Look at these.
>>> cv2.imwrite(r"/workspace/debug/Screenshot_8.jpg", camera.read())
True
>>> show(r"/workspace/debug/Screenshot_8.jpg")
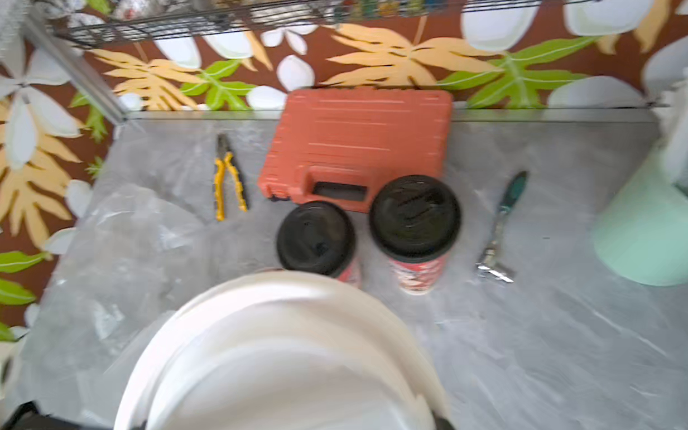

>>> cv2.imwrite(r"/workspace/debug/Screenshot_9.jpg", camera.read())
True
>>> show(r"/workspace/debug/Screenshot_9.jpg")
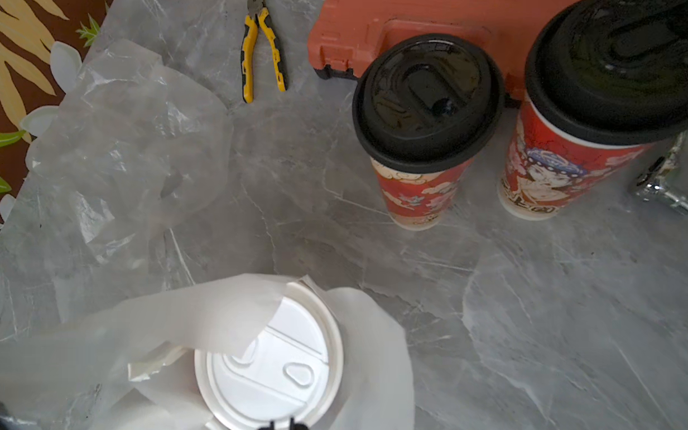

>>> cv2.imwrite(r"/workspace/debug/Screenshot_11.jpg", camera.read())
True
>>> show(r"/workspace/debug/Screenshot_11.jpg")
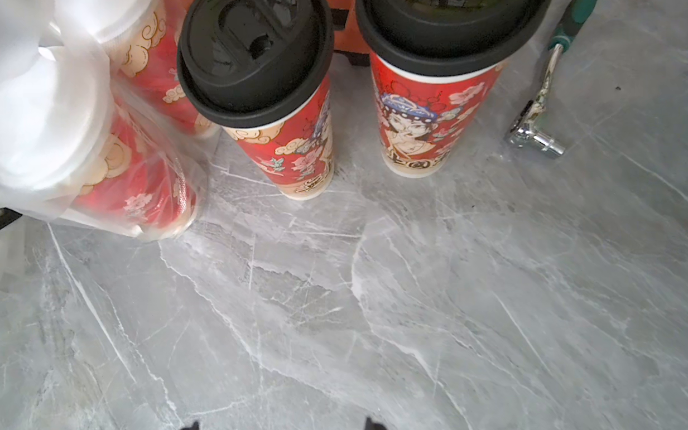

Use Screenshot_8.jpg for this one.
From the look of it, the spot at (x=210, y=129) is 74.0 centimetres from the camera.
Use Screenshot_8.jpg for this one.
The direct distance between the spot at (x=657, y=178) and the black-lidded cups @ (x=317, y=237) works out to 30.7 centimetres.
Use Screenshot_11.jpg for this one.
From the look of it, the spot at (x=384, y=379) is 31.3 centimetres from the camera.
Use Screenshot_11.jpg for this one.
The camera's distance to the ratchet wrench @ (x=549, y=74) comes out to 35.6 centimetres.
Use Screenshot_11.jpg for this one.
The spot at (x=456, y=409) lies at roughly 30.5 centimetres from the camera.
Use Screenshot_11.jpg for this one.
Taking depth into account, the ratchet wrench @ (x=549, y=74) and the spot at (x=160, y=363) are 41.4 centimetres apart.
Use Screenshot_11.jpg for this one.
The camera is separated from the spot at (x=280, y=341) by 32.4 centimetres.
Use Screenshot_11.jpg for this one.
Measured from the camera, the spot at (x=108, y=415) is 31.2 centimetres away.
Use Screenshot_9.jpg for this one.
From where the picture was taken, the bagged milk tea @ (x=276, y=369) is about 16.8 centimetres away.
